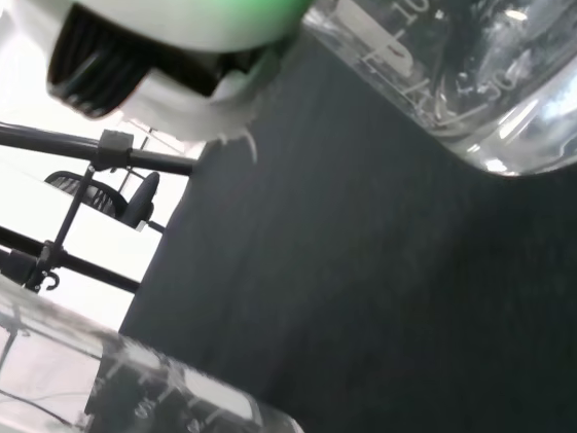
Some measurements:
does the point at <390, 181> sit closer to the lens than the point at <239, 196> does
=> yes
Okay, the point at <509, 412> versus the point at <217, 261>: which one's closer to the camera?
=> the point at <509, 412>
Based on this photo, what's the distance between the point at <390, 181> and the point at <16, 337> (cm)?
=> approx. 12.8 cm
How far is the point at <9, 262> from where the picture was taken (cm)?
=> approx. 70.1 cm
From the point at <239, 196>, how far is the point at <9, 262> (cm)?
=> approx. 41.9 cm
